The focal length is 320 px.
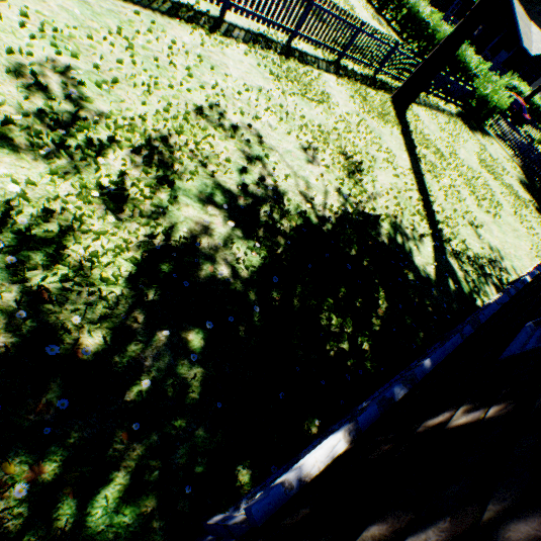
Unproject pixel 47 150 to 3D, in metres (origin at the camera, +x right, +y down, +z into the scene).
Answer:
(-2.58, -1.38, 3.76)

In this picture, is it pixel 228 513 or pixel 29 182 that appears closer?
pixel 228 513

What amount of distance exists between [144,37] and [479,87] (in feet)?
64.9

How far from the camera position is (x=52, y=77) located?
4.48m

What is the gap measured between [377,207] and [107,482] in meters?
7.01

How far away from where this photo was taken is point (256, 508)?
1.91 m

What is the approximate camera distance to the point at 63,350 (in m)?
2.78

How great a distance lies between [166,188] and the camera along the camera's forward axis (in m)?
4.43

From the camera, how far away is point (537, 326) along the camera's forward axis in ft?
10.4

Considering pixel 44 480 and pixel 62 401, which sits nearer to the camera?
pixel 44 480

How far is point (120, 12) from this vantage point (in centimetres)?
629

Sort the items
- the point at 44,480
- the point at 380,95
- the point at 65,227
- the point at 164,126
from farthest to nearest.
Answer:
the point at 380,95
the point at 164,126
the point at 65,227
the point at 44,480

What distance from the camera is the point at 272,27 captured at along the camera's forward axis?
9736mm

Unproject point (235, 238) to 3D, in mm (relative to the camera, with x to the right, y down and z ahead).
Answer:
(-512, -449, 4623)

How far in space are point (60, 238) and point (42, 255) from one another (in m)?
0.27

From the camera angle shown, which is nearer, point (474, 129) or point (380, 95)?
point (380, 95)

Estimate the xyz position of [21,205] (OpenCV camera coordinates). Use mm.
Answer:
(-2540, -652, 3294)

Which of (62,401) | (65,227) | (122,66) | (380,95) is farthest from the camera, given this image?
(380,95)

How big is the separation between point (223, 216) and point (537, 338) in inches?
151

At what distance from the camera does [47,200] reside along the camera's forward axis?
3.46m

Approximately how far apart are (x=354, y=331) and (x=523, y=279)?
176 inches

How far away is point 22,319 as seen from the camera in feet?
8.84

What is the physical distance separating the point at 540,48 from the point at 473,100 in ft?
117
